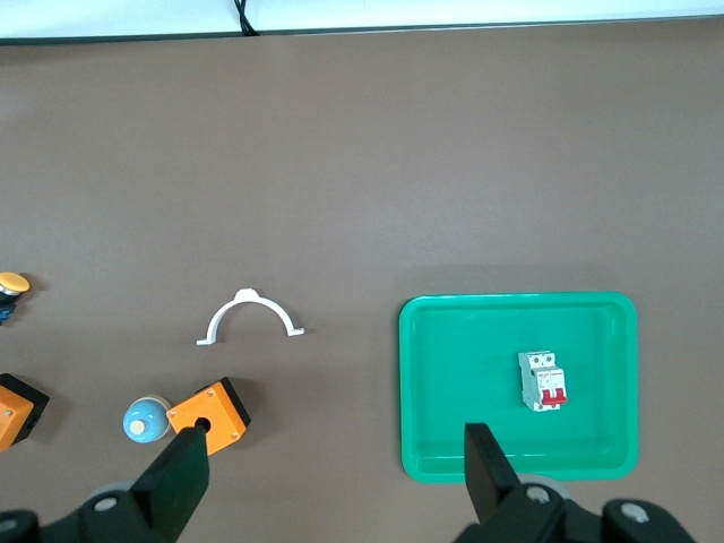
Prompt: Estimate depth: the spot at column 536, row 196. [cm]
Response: about 63.3 cm

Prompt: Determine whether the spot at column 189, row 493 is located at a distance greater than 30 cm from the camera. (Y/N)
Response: N

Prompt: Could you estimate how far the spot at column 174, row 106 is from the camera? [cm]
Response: about 63.2 cm

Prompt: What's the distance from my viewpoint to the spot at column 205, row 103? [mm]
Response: about 632 mm

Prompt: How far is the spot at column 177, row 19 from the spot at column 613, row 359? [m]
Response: about 0.798 m

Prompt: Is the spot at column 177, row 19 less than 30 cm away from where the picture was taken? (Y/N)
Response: N

